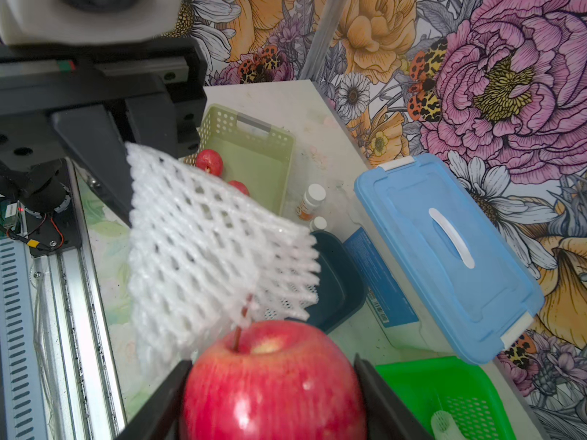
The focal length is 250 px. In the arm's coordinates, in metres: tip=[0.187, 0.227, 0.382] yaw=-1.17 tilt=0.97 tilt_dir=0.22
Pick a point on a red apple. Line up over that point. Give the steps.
Red apple: at (279, 388)
Spot straight below the gripper: (276, 370)
Error right in the image ≈ -0.005 m
Error up in the image ≈ -0.004 m
Image right, in the arm's axes = (cos(yaw), sin(yaw)) = (cos(-1.17), sin(-1.17)) = (0.390, -0.921)
Image up, in the arm's axes = (-sin(yaw), cos(yaw)) = (0.921, 0.390)
Move = error right × image right + error up × image up = -0.005 × (0.390, -0.921) + (-0.004) × (0.921, 0.390) = (-0.006, 0.003) m
Goal = tip + move = (0.187, 0.227) + (-0.006, 0.003) = (0.181, 0.230) m
Length of the move = √((-0.006)² + 0.003²) = 0.007 m
Already lined up (within 0.02 m)? 0.007 < 0.02, so yes
